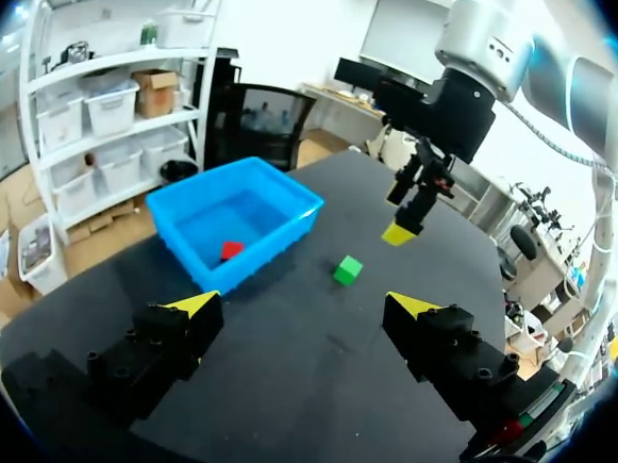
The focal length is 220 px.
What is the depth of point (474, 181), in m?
2.304
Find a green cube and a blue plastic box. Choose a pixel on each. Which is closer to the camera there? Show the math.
Green cube: at (349, 269), depth ~ 32.5 cm
Blue plastic box: at (201, 208), depth ~ 36.2 cm
Depths: 32.5 < 36.2
Closer: green cube
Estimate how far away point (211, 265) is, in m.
0.293
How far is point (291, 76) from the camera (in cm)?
237.0
